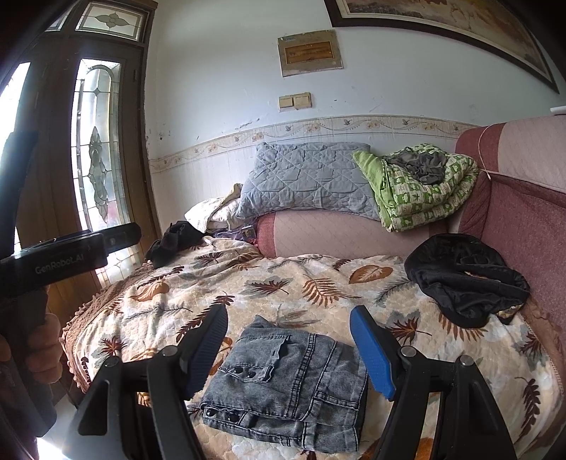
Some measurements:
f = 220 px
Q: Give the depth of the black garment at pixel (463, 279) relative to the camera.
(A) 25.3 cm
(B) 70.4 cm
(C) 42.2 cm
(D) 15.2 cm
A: C
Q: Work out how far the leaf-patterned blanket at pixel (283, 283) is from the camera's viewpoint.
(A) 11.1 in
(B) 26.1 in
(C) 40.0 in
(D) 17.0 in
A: B
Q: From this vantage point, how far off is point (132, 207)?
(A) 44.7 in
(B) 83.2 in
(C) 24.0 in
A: A
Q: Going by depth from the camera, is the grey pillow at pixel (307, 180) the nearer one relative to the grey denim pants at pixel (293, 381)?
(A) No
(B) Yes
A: A
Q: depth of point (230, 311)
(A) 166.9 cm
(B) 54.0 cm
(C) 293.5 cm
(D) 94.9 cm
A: B
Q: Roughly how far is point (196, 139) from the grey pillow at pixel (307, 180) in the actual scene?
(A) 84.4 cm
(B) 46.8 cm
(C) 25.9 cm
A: A
